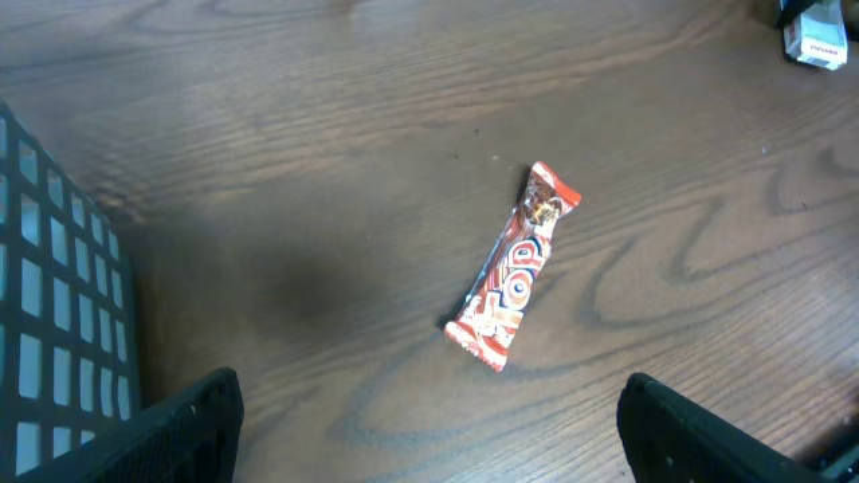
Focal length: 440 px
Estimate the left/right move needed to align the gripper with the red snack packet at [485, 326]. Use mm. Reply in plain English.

Estimate: 41 millimeters to the right.

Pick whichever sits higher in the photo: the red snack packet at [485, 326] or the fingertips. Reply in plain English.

The red snack packet at [485, 326] is higher in the photo.

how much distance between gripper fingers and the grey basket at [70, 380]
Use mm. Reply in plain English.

approx 202 millimeters

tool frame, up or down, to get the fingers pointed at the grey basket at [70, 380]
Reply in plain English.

Move the gripper down.

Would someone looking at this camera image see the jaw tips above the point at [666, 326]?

No.

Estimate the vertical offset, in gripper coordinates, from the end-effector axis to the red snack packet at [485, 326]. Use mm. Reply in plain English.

It's 137 millimeters down.

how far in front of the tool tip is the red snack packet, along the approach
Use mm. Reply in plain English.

206 millimeters more.

